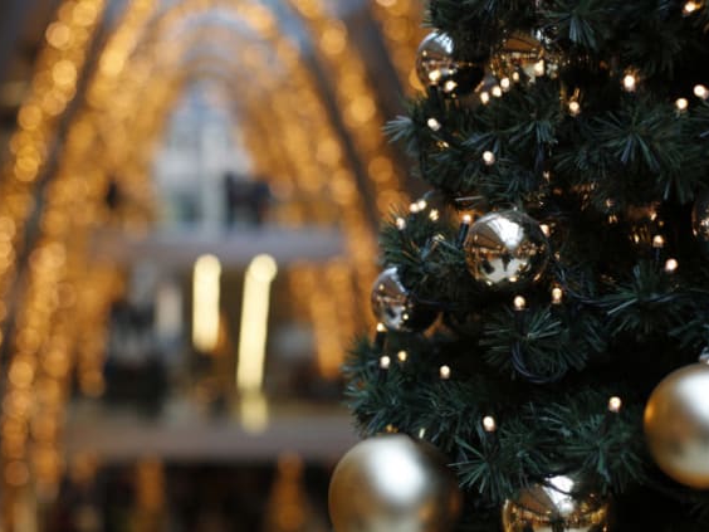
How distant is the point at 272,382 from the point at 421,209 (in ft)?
41.7

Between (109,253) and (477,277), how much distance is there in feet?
33.6

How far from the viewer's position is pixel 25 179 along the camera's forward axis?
7543mm

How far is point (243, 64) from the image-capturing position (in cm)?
1880

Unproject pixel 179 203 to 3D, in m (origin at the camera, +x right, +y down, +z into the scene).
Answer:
(-2.84, -1.02, 17.72)

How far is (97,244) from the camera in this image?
11.8 metres

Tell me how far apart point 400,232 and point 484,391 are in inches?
13.8

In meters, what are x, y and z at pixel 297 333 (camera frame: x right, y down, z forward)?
(-0.96, 1.13, 18.34)

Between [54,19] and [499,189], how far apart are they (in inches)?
231

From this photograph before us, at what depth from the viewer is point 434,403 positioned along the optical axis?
199 centimetres

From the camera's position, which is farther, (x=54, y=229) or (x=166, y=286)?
(x=166, y=286)

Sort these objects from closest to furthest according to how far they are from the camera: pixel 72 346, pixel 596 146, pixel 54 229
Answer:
1. pixel 596 146
2. pixel 54 229
3. pixel 72 346

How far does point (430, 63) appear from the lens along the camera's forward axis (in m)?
2.16

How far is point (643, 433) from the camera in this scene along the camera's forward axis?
1841 millimetres

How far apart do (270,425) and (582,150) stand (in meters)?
9.22

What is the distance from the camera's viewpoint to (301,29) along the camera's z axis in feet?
39.0

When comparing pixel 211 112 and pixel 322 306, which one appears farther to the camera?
pixel 211 112

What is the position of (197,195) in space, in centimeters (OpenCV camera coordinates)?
(-259, -117, 1811)

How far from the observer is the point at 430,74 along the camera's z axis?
2164 millimetres

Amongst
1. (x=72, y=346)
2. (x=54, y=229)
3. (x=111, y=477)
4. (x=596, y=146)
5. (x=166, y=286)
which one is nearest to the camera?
(x=596, y=146)

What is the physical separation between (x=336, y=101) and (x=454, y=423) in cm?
902

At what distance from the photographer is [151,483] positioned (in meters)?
14.3

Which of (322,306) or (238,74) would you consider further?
(238,74)
